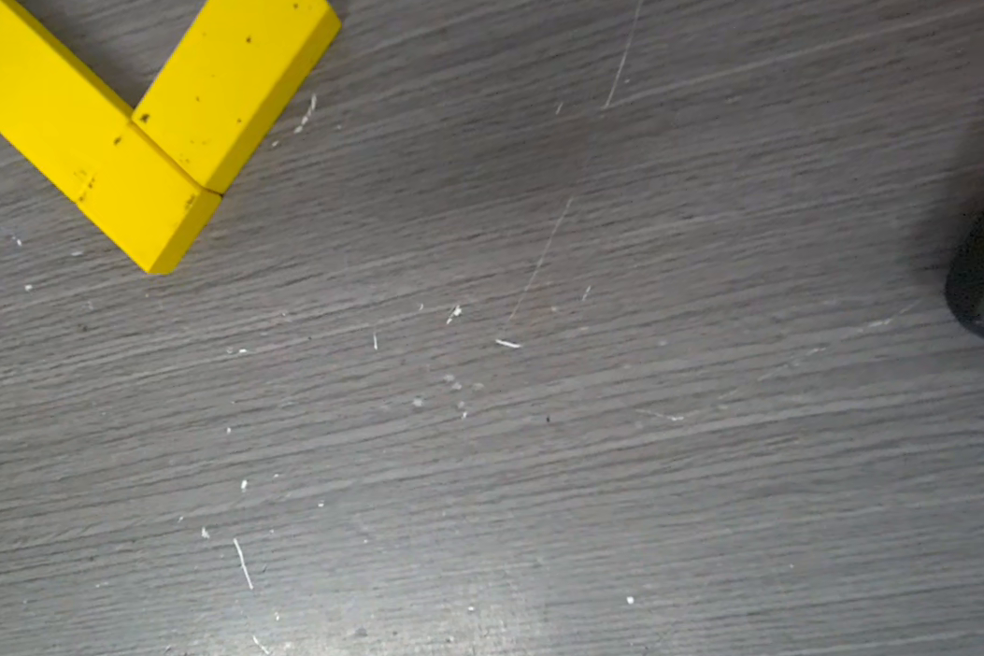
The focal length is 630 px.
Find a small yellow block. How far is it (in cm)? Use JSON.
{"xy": [254, 44], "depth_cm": 17.7}
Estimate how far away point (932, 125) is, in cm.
16.2
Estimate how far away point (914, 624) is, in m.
0.173
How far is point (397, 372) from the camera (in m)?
0.193
